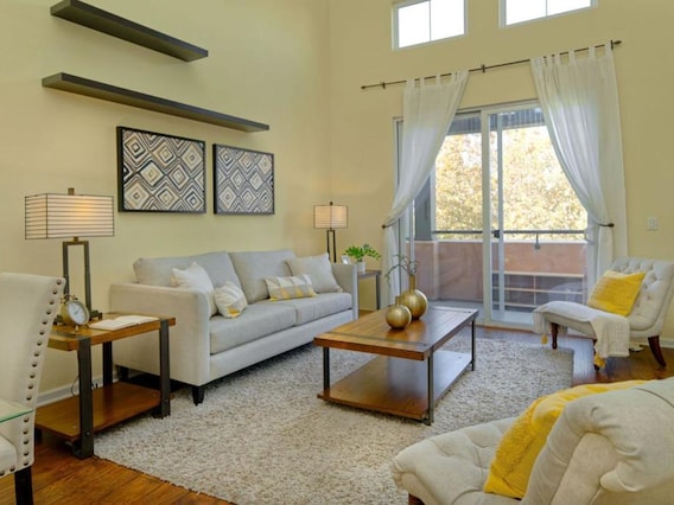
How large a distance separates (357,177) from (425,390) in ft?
11.3

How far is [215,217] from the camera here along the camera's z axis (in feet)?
14.1

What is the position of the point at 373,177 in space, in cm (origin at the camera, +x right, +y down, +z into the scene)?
(45, -94, 575)

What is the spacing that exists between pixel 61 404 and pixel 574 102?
4.91 metres

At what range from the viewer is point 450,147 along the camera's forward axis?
525cm

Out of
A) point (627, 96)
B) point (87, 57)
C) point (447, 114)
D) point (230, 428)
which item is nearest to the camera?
point (230, 428)

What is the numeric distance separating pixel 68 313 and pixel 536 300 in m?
4.27

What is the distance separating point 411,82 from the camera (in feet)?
17.6

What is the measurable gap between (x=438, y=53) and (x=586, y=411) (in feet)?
17.0

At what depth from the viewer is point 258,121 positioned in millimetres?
4792

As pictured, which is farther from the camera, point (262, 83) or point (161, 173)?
point (262, 83)

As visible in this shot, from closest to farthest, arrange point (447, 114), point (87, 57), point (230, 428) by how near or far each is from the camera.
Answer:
point (230, 428)
point (87, 57)
point (447, 114)

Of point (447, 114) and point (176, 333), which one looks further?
point (447, 114)

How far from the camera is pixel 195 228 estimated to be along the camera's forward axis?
13.5 ft

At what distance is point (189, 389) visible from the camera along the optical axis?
3.25 m

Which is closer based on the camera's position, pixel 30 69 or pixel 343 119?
pixel 30 69

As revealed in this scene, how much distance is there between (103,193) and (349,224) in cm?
314

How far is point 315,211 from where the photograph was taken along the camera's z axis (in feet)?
17.4

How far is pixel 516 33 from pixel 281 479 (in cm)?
477

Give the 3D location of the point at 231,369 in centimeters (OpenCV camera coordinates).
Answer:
(-72, 80, 317)

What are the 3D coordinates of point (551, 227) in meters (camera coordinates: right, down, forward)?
(2.19, -0.26, 4.73)

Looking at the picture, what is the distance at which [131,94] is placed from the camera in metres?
3.30

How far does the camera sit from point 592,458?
757mm
